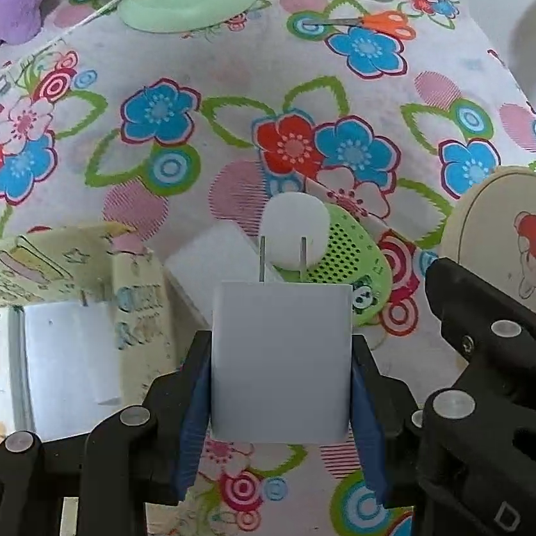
<question>What depth would a depth sensor at the camera report for the white block located at <280, 341>? Use a full sentence.</question>
<answer>The distance between the lens and the white block located at <280, 341> is 10.4 centimetres.</answer>
<question>How wide is the white block located at <280, 341>, so I know how far to open the claw? Use a full sentence.</question>
<answer>The width across the white block located at <280, 341> works out to 3.7 centimetres.</answer>
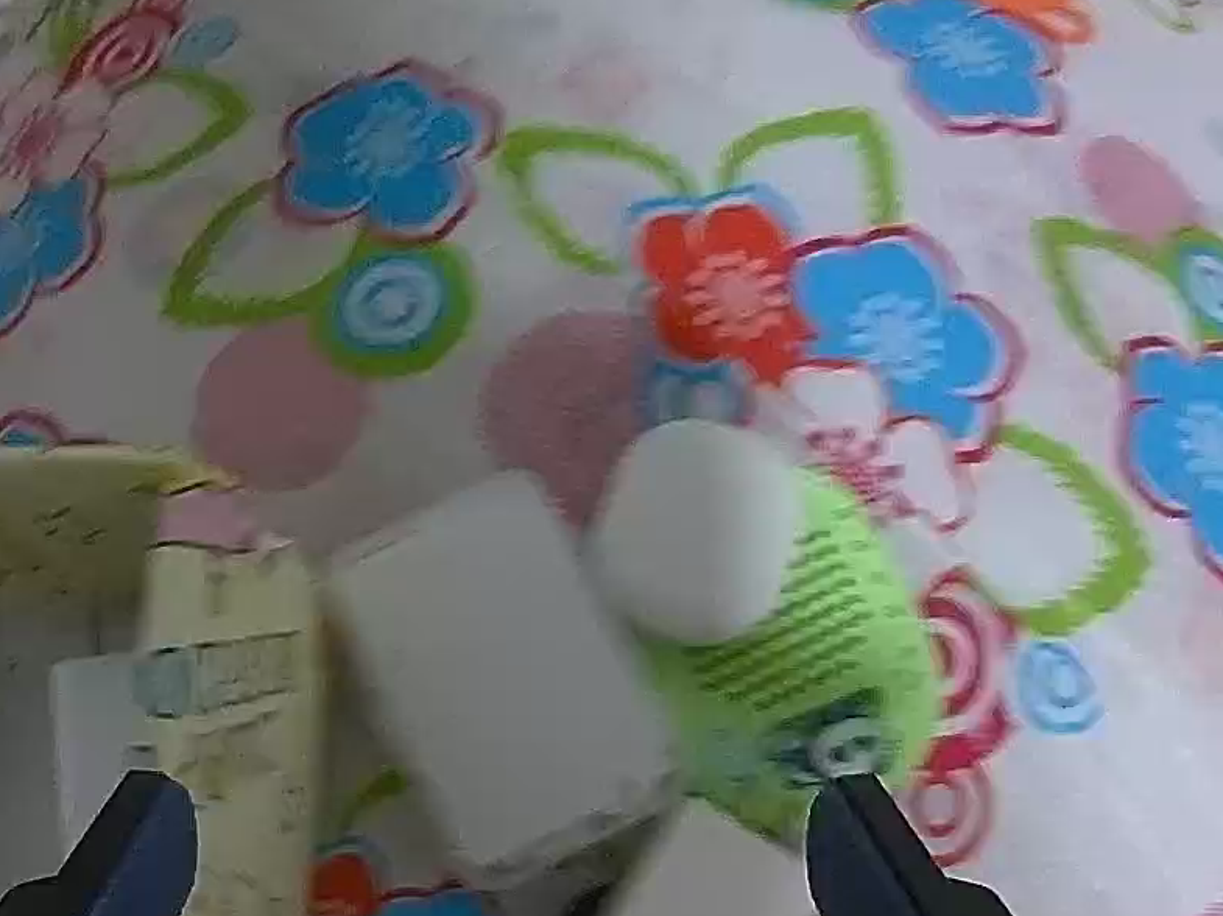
<question>What depth would a depth sensor at the camera report for the white box located at <510, 695>? Use a full sentence.</question>
<answer>The distance between the lens and the white box located at <510, 695> is 20.9 centimetres.</answer>
<question>How wide is the white box located at <510, 695>, so I know how far to open the claw? Use a full sentence.</question>
<answer>The width across the white box located at <510, 695> works out to 5.7 centimetres.</answer>
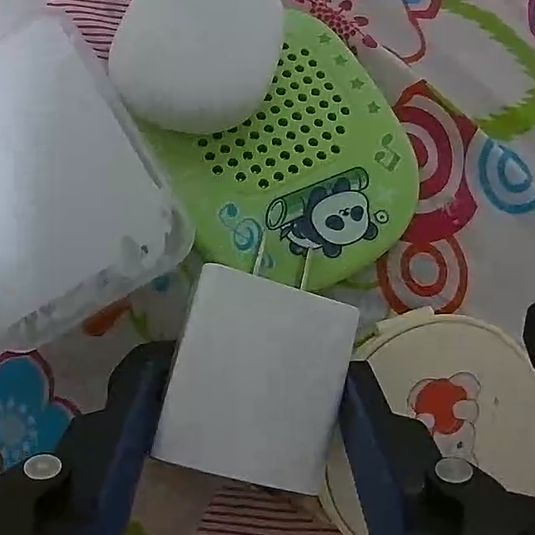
<question>What depth would a depth sensor at the camera report for the green perforated case? Use a full sentence.</question>
<answer>The distance between the lens and the green perforated case is 14.3 centimetres.</answer>
<question>How wide is the small white box located at <262, 358>, so I know how far to open the claw? Use a full sentence.</question>
<answer>The width across the small white box located at <262, 358> works out to 3.7 centimetres.</answer>
